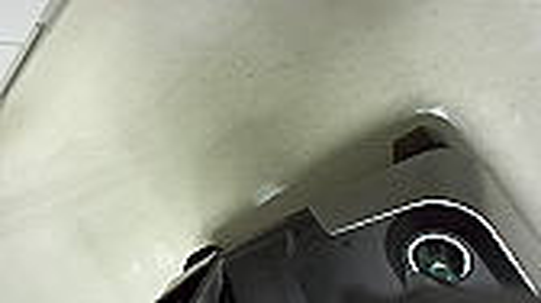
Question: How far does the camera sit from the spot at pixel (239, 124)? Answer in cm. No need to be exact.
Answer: Approx. 69 centimetres.

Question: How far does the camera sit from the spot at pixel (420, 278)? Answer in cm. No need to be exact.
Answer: Approx. 26 centimetres.

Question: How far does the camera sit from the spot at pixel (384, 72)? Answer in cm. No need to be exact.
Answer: Approx. 53 centimetres.

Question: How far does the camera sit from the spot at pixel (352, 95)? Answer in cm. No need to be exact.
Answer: Approx. 57 centimetres.

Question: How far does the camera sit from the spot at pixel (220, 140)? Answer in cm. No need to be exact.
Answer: Approx. 72 centimetres.

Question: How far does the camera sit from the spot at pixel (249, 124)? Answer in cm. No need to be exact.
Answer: Approx. 68 centimetres.

